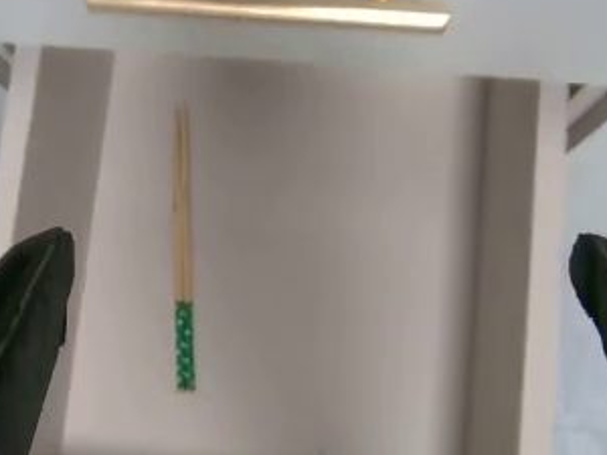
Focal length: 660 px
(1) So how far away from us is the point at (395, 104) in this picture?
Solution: around 53.0 cm
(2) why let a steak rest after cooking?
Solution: Resting helps it hold on to its juices when you cut it.
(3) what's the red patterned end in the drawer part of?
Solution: it's green, on the chopsticks
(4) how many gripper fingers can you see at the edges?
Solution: two
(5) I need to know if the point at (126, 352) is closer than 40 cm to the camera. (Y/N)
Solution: N
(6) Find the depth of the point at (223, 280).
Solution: around 53.5 cm
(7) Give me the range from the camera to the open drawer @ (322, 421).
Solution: around 51.5 cm
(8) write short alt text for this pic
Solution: A pair of wooden chopsticks with patterned ends lies in an otherwise empty open drawer.
